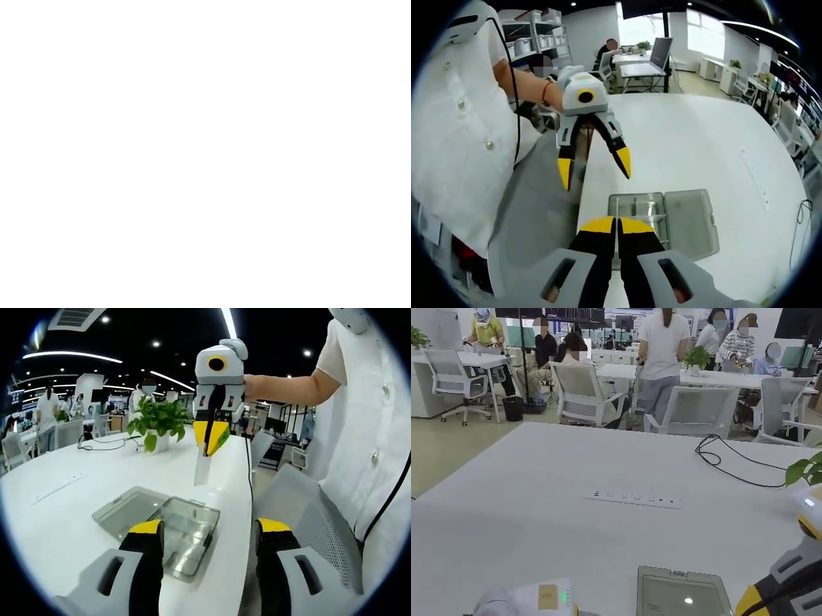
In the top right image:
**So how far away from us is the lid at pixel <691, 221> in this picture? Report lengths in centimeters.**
24.0

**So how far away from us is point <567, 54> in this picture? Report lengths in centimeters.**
248.8

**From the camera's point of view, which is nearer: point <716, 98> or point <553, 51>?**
point <716, 98>

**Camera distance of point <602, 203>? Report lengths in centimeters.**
32.2

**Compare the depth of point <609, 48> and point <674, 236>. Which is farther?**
point <609, 48>

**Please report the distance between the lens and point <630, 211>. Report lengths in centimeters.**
29.7

